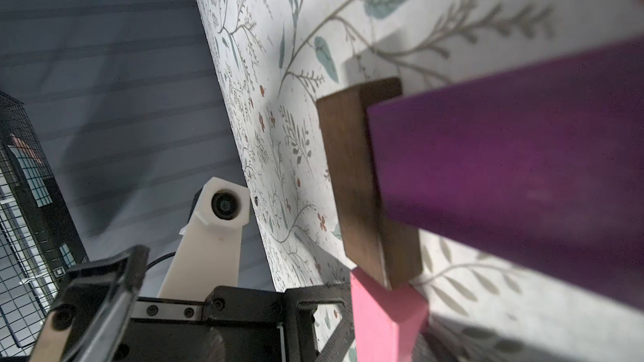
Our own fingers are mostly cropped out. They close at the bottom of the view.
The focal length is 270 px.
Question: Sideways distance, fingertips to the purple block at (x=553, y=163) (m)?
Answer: 0.029m to the right.

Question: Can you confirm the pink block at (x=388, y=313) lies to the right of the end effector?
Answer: yes

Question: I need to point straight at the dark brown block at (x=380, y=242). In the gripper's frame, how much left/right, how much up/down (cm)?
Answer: You'd move 1.7cm to the right and 3.8cm up.

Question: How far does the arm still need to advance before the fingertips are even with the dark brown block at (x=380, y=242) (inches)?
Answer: Still 0.2in.

